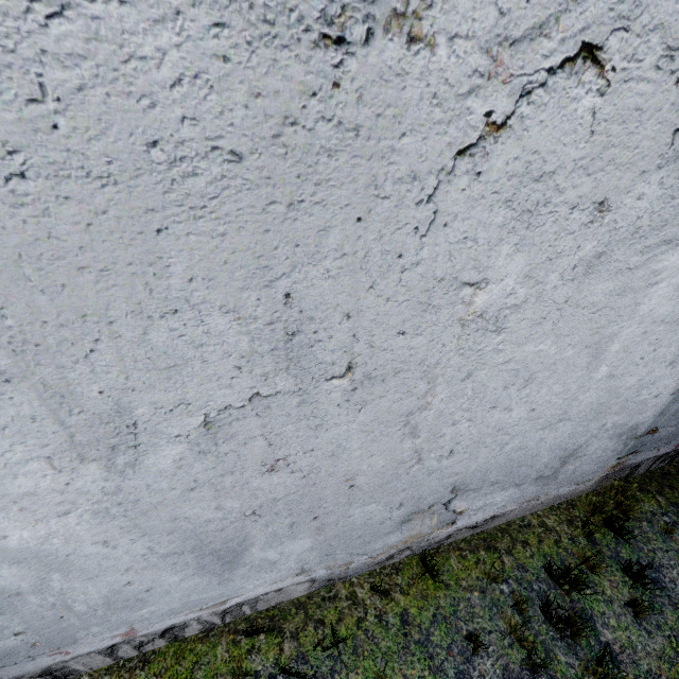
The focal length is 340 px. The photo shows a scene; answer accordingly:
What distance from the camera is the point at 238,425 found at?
86.4 inches

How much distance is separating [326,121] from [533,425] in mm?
3448

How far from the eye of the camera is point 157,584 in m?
3.00

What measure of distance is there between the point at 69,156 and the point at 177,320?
740mm

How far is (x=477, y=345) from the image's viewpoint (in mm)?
2479

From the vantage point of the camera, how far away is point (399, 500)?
353cm

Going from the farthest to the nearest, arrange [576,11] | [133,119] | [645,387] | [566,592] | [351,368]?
[566,592] → [645,387] → [351,368] → [576,11] → [133,119]

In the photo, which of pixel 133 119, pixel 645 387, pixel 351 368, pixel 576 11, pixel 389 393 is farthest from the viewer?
pixel 645 387

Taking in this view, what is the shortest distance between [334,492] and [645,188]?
3.16 metres

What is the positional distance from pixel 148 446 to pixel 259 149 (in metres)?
1.78

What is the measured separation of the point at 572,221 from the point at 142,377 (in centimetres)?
264

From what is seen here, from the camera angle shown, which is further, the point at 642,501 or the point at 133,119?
the point at 642,501

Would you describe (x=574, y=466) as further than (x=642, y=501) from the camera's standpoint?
No

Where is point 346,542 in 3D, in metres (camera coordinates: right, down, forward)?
(0.08, 2.23, 3.73)

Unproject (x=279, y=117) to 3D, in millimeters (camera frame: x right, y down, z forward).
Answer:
(-232, -859, 1312)

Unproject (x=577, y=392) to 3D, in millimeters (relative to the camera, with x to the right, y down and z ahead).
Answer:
(2369, 522, 3377)

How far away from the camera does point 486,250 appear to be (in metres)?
2.00

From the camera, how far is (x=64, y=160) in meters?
1.19

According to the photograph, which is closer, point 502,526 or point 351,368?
point 351,368

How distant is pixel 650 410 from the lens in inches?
168

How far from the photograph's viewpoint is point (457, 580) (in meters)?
4.40

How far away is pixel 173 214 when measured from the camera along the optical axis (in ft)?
4.57

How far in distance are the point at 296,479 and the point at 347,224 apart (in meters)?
2.04
